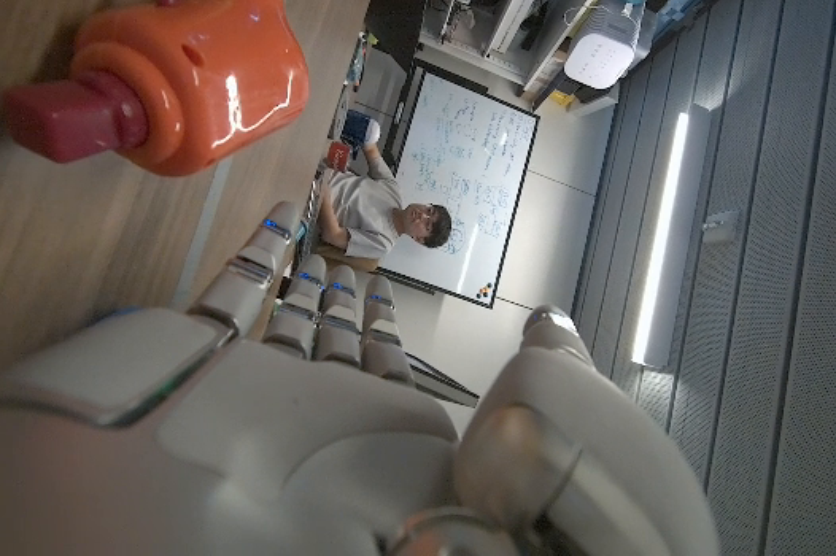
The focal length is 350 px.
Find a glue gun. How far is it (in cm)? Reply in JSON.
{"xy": [183, 80], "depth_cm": 11.8}
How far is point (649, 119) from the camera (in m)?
2.119
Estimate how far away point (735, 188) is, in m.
1.510
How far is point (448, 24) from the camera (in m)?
2.135
